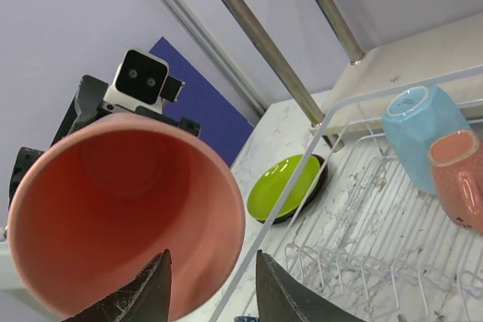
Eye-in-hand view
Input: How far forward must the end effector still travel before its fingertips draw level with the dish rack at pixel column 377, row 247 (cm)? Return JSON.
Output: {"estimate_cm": 18.2}
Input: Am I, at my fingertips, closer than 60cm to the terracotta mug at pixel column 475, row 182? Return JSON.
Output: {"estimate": true}
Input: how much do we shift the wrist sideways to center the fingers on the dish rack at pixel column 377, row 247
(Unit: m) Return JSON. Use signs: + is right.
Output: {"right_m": 0.208}
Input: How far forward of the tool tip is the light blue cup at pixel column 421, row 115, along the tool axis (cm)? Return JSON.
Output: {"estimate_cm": 23.5}
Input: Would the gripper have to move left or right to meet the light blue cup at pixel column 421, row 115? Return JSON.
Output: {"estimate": "right"}
